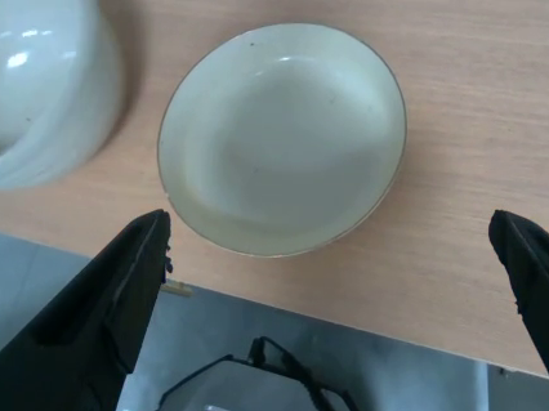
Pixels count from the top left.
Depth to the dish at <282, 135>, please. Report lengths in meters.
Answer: Approximately 0.264m.
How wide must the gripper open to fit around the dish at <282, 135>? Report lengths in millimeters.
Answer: Approximately 146mm.
